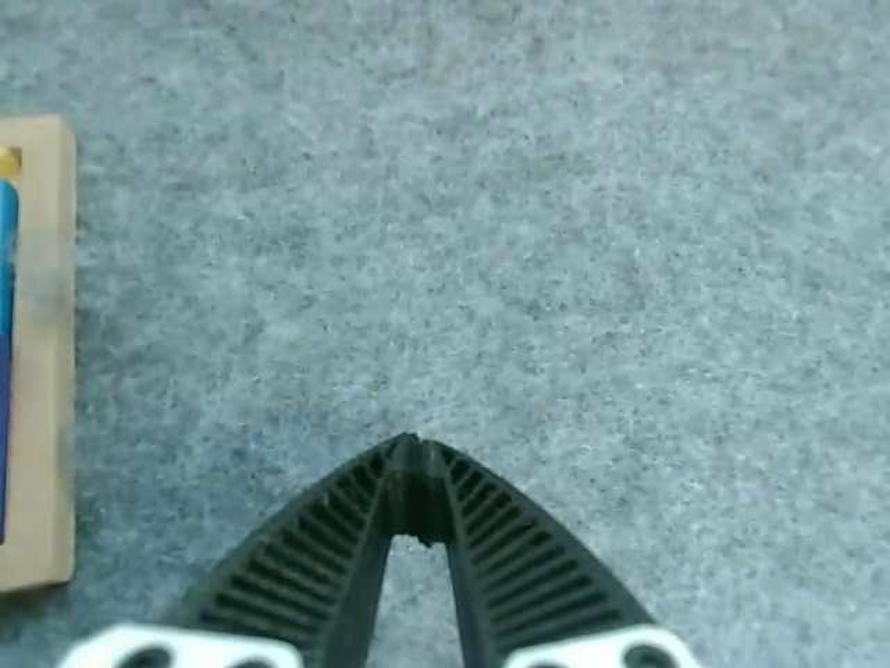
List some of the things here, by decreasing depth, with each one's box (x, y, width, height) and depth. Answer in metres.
blue marker: [0, 181, 19, 363], 0.160 m
wooden tray: [0, 116, 76, 475], 0.133 m

